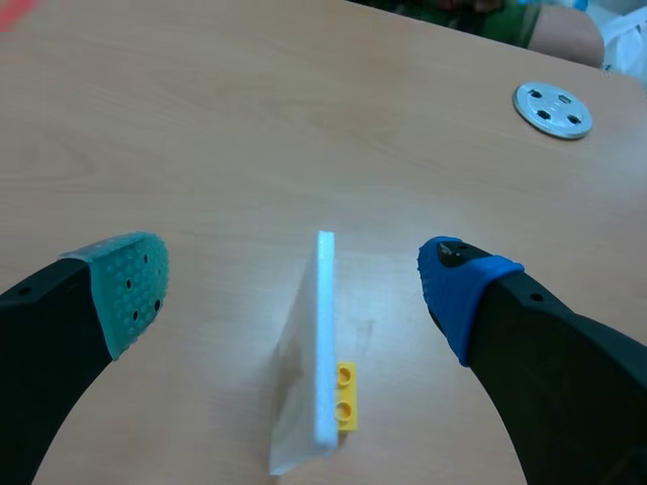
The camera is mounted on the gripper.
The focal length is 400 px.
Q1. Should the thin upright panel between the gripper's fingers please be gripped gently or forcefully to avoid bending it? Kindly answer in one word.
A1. Gently

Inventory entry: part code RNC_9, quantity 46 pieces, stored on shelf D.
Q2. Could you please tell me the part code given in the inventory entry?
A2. The part code in the entry is RNC_9.

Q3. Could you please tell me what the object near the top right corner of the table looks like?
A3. It is a round, light grey disc with several dark holes in it.

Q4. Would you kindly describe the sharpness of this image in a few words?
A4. Slightly soft and blurry

Q5. Does the small yellow brick at column 345, row 395 lie beyond 320 mm of the camera?
A5. No

